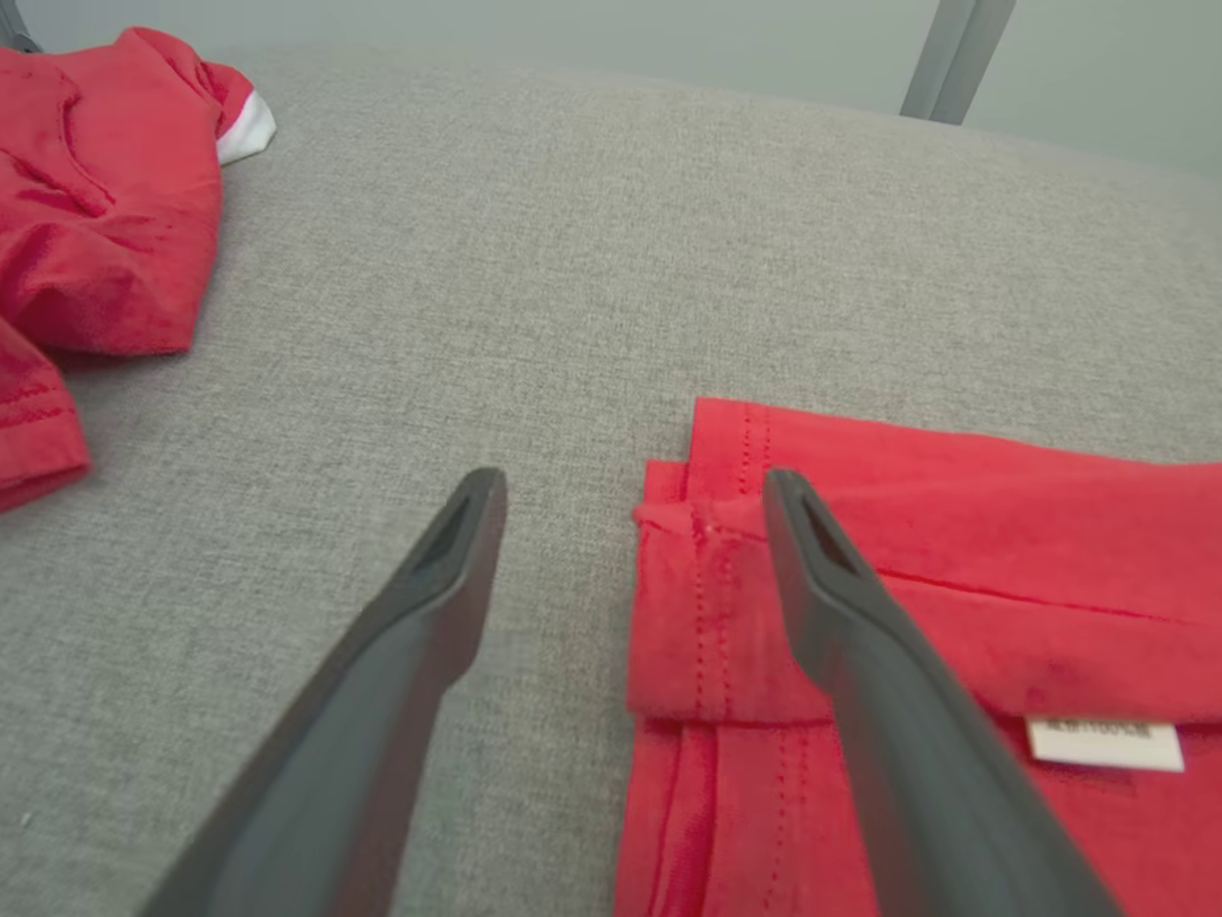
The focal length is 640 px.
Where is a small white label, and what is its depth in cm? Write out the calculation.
Location: (1097, 742)
Opposite edges: (1030, 738), (1180, 748)
Apparent span = sqrt((1180 - 1030)^2 + (748 - 738)^2) = 150 px
True span ≈ 2.7 cm
Distance from the camera = focal length * true span / apparent span = 640 * 2.7 / 150 = 11.5 cm
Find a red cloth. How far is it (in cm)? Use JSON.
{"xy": [1214, 597], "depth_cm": 12.6}
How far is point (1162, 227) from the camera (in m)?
0.28
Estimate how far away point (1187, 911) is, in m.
0.11
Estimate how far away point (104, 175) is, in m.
0.19
